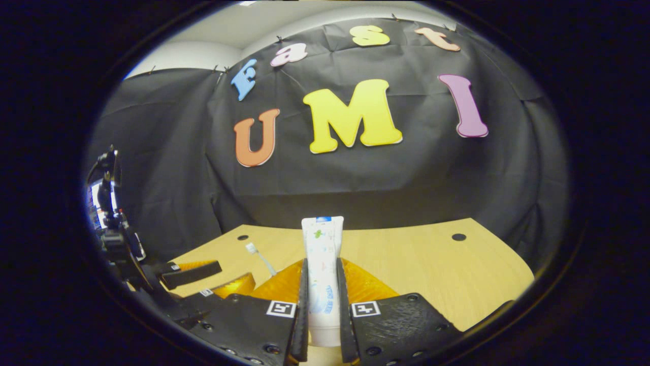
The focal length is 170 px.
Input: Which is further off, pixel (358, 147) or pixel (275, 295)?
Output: pixel (358, 147)
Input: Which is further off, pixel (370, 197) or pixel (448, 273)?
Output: pixel (370, 197)
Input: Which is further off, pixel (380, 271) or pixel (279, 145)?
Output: pixel (279, 145)
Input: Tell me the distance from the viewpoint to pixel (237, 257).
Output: around 0.451 meters
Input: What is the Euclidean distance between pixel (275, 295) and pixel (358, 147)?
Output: around 0.577 meters
